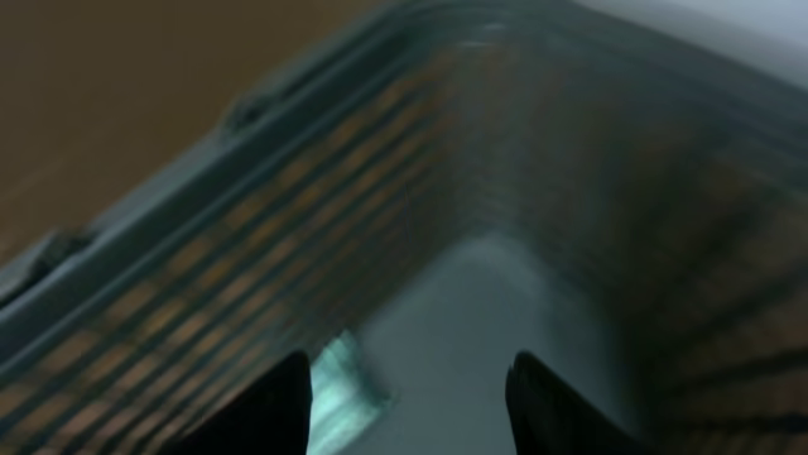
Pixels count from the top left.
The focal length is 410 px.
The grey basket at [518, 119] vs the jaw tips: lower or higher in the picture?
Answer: Higher.
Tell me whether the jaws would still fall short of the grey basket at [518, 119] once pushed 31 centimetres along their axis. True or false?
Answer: False.
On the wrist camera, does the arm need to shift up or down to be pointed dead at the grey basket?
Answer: Up.
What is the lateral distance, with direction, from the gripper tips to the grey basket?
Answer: Right 7.9 centimetres.
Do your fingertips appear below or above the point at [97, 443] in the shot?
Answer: Above.
